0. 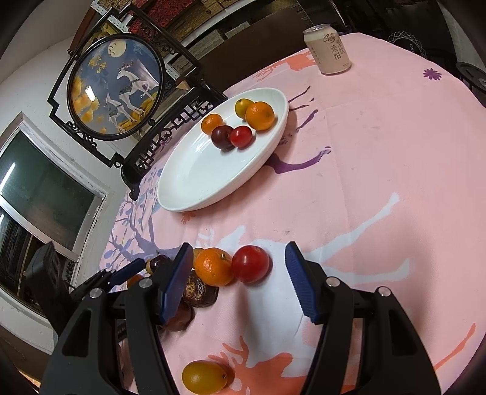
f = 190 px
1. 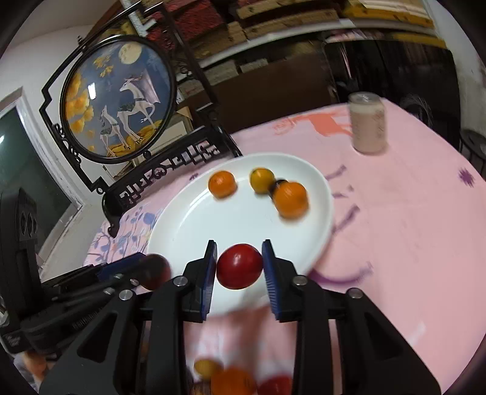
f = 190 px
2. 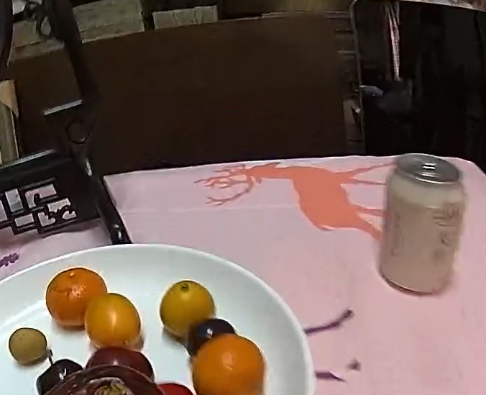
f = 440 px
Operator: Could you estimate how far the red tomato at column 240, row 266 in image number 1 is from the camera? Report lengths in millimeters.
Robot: Around 106 mm
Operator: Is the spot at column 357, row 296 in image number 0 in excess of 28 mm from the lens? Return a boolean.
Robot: True
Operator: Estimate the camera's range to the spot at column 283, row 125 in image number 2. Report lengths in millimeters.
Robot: Around 1087 mm
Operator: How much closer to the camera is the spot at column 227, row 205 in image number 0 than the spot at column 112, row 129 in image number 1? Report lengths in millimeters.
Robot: 108 mm
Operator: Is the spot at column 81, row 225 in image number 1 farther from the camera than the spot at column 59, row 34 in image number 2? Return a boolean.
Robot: True
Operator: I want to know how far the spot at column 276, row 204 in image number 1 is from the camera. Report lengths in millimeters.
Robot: Around 209 mm
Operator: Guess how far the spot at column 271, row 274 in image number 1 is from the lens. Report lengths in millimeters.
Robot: Around 89 mm
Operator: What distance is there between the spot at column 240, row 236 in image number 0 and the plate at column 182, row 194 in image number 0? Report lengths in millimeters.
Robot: Around 147 mm
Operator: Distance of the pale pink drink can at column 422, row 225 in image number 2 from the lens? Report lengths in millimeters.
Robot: Around 297 mm
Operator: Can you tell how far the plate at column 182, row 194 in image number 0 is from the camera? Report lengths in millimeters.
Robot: Around 293 mm
